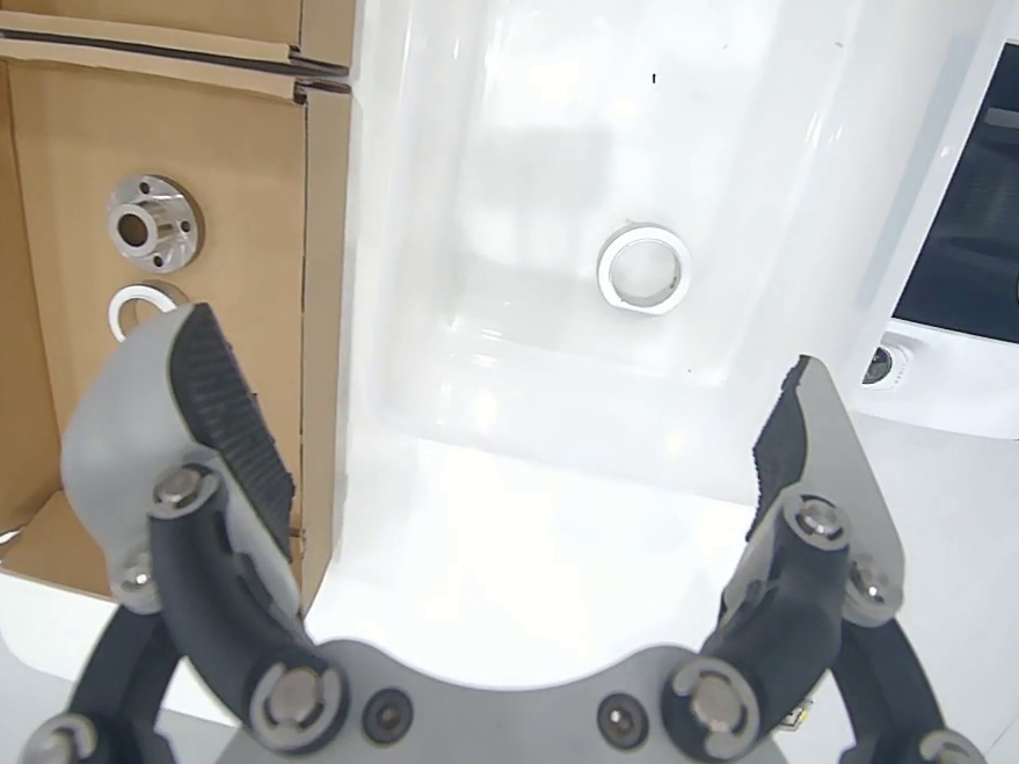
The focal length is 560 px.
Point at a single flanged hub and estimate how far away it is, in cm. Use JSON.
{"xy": [155, 231], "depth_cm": 29.6}
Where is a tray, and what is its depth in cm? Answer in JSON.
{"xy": [941, 59], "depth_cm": 25.6}
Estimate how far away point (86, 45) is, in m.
0.23
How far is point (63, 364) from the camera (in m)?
0.36
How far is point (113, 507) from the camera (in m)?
0.08
